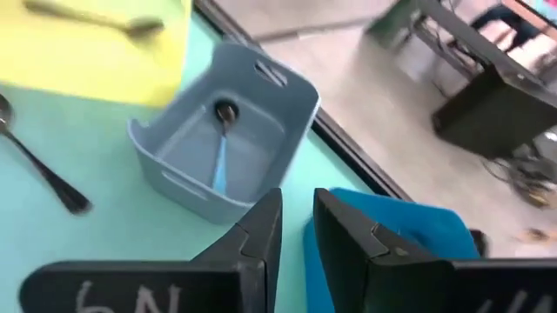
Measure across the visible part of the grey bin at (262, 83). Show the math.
True size: about 21.0 cm
Opposite edges: (160, 191), (296, 74)
Size in the image = sqrt((296 - 160)^2 + (191 - 74)^2) = 179 px
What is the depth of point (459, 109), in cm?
206.3
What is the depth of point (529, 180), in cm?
233.2
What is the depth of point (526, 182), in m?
2.315
